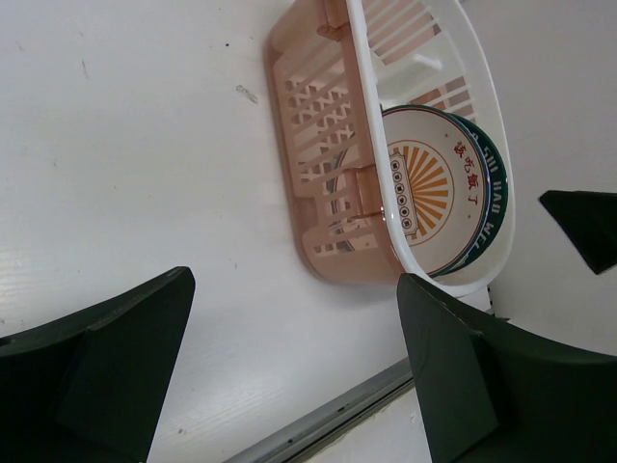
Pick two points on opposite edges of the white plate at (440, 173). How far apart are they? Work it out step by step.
Actual size ≈ 16.6 cm
Opposite edges: (426, 107), (457, 262)
Size in the image = √((457 − 426)² + (262 − 107)²) = 158 px
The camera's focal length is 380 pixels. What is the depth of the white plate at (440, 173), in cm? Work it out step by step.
Depth = focal length × actual size / size in the image = 380 × 16.6 / 158 = 39.9 cm
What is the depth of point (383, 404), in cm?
51.8
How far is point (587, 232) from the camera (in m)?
0.298
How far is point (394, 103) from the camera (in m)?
0.632
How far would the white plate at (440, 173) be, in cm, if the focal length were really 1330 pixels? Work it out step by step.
Depth = focal length × actual size / size in the image = 1330 × 16.6 / 158 = 139.7 cm
